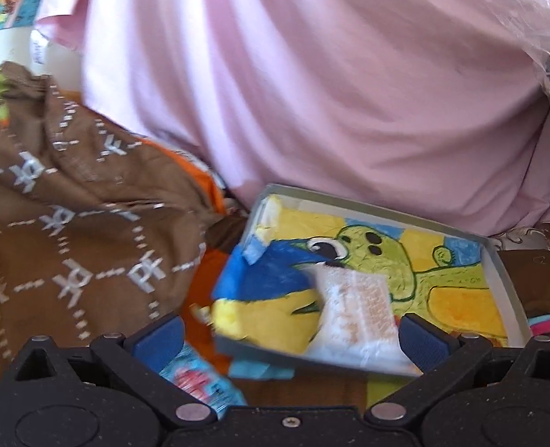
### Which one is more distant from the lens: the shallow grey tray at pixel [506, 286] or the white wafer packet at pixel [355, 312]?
the shallow grey tray

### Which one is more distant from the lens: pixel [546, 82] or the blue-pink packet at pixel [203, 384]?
pixel [546, 82]

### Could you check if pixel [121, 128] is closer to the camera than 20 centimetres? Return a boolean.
false

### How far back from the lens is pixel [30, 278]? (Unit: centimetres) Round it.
21 centimetres

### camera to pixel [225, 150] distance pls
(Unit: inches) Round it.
17 inches

